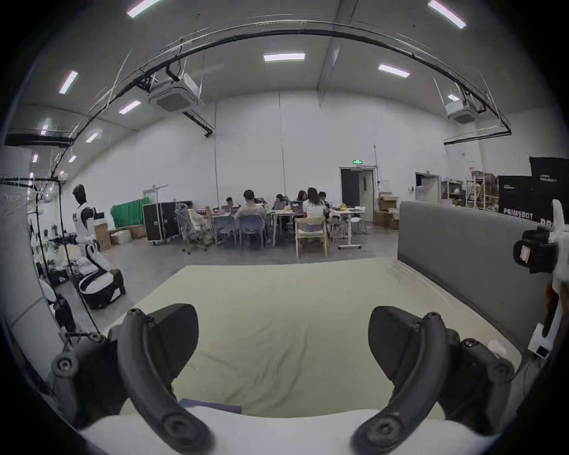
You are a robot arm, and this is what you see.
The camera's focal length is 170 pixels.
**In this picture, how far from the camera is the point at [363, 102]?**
roughly 5.23 metres

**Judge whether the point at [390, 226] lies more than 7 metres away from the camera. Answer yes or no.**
no

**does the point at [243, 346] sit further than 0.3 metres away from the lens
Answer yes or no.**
yes

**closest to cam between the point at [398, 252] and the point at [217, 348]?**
the point at [217, 348]

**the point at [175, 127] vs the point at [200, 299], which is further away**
the point at [175, 127]

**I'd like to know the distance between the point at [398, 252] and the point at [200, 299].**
roughly 1.62 metres

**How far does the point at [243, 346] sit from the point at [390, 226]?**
roughly 5.73 metres

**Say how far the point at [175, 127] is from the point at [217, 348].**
roughly 8.33 metres

